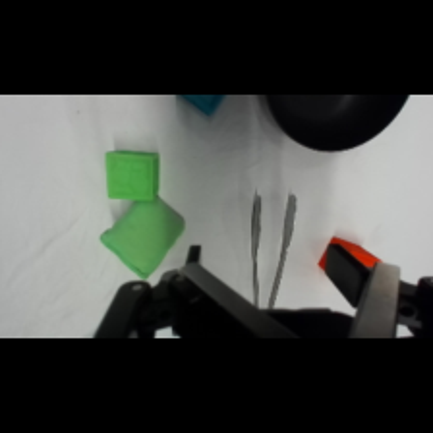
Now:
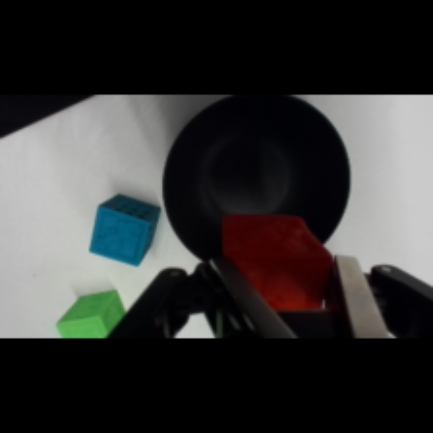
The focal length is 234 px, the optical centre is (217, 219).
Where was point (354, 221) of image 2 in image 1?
[380, 148]
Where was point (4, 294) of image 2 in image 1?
[35, 124]
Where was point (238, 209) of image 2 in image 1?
[297, 107]
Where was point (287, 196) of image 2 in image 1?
[339, 107]
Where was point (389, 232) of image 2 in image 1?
[400, 167]
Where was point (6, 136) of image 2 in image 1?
out of view
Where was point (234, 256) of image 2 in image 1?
on the gripper
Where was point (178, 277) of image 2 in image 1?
on the gripper
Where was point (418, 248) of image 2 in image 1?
[415, 186]
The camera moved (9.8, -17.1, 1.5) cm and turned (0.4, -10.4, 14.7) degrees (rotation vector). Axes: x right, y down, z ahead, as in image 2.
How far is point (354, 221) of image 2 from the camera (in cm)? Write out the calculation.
Match in image 1: (380, 148)
Lens distortion: small
With the camera's turn undone = (380, 148) rotated by (-0.4, 10.4, -14.7) degrees = (423, 88)
Parallax in y = 88 - 221 = -133 px
Pixels from centre = 88 - 219 = -131 px
Depth = (focal length * move down - pixels from centre * move ahead) / parallax = (234 * (-17.1) - (-131) * 1.5) / (-133) = (-4001.4 - (-196.5)) / (-133) = -3804.9 / (-133) = 28.6 cm
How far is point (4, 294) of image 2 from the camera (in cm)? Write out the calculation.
Match in image 1: (35, 124)
Lens distortion: small
With the camera's turn undone = (35, 124) rotated by (-0.4, 10.4, -14.7) degrees = (80, 175)
Parallax in y = 175 - 294 = -119 px
Pixels from centre = 175 - 219 = -44 px
Depth = (focal length * move down - pixels from centre * move ahead) / parallax = (234 * (-17.1) - (-44) * 1.5) / (-119) = (-4001.4 - (-66)) / (-119) = -3935.4 / (-119) = 33.1 cm
